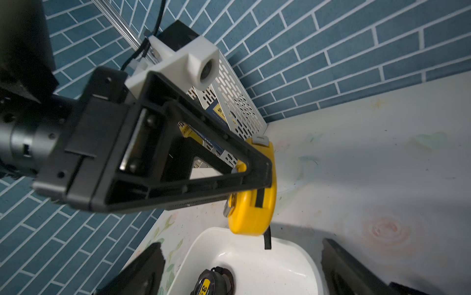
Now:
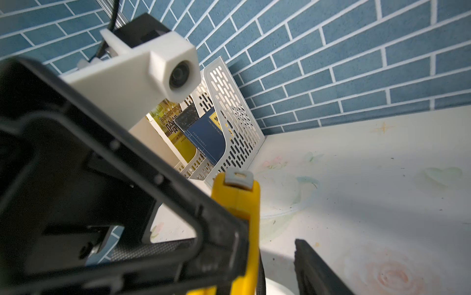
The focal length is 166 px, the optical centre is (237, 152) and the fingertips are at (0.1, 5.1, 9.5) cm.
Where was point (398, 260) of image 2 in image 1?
[389, 215]
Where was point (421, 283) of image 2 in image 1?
[408, 230]
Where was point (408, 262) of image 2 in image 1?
[397, 216]
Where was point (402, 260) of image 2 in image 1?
[393, 215]
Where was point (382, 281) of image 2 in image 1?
[375, 233]
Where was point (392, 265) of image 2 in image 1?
[384, 219]
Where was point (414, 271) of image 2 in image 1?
[403, 221]
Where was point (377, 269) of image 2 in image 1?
[371, 224]
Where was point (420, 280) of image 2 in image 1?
[407, 228]
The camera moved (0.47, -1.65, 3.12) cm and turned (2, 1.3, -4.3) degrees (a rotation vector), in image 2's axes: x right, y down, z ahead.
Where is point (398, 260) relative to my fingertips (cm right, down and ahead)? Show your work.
Same point in image 1: (389, 215)
Lens distortion: small, but non-square pixels can throw off triangulation
Estimated depth: about 19.7 cm
Right of the camera: about 19.1 cm
Down from the camera: about 12.0 cm
From the fingertips = (right, down, depth) - fingertips = (19.1, 12.0, 19.7) - (0.1, 5.1, 9.5) = (19.0, 6.9, 10.2) cm
Between the fingers? no
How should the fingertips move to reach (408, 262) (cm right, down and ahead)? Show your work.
Same point in image 1: (397, 216)
Lens distortion: small, but non-square pixels can throw off triangulation
Estimated depth: about 19.2 cm
Right of the camera: about 19.8 cm
Down from the camera: about 11.8 cm
From the fingertips = (right, down, depth) - fingertips = (19.8, 11.8, 19.2) - (0.1, 5.1, 9.5) = (19.7, 6.7, 9.7) cm
Between the fingers? no
